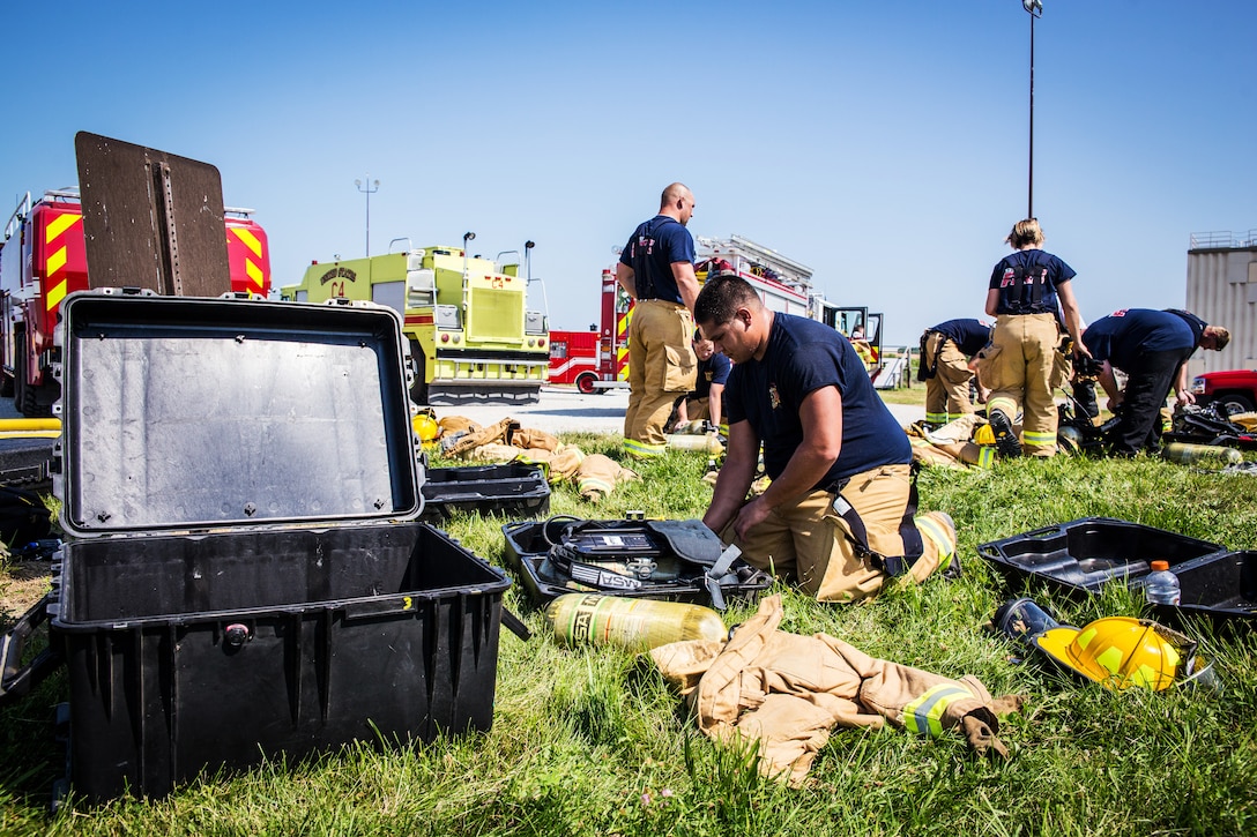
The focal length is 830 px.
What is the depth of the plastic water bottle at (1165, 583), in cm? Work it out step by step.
Edges: (1162, 560), (1162, 605)
Physical size: about 18.0 cm
Apparent size = 605 - 560 = 45 px
Depth = focal length * physical size / apparent size = 830 * 18.0 / 45 = 332.0 cm
